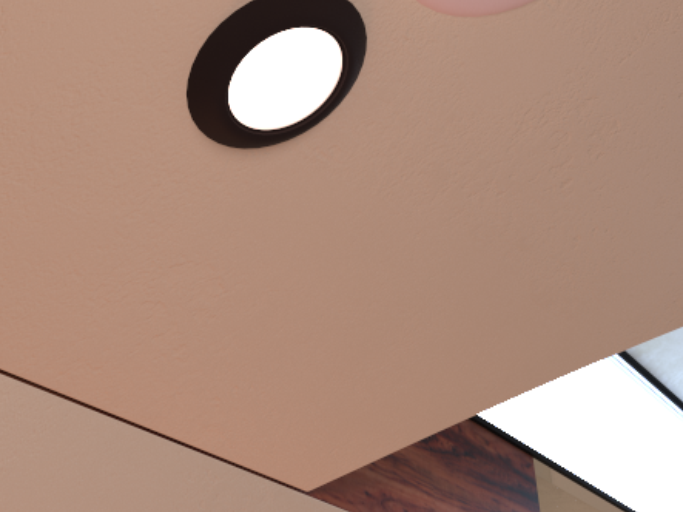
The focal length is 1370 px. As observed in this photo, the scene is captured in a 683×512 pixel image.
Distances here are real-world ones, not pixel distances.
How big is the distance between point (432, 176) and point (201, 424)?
521 millimetres

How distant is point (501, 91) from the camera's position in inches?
75.6

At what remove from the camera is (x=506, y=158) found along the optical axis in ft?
6.66

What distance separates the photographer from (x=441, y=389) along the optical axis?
241 centimetres

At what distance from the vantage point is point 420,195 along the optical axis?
1991 mm

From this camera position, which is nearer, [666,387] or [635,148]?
[635,148]

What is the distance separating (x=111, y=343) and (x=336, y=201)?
37 cm

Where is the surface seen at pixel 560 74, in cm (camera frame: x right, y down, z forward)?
(30, -25, 195)

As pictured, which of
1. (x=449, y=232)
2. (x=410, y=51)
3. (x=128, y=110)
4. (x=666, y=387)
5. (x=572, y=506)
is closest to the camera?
(x=128, y=110)

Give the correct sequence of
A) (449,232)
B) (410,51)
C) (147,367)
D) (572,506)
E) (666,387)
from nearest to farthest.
(410,51) → (147,367) → (449,232) → (572,506) → (666,387)

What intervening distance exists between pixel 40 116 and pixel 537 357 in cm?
123

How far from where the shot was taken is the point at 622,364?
15.4 feet

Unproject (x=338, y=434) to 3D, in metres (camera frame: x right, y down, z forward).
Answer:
(0.00, 0.30, 2.33)

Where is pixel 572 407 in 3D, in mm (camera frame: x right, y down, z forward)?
(689, 455, 4106)

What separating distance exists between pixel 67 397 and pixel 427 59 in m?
0.67

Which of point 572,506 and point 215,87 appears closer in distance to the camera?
point 215,87

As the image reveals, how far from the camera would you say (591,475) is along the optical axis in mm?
4072

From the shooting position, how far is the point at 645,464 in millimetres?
4641

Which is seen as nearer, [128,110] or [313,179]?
[128,110]

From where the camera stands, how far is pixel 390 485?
274 cm

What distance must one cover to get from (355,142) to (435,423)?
31.2 inches

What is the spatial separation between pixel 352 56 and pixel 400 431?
36.3 inches

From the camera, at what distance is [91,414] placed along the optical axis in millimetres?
1932
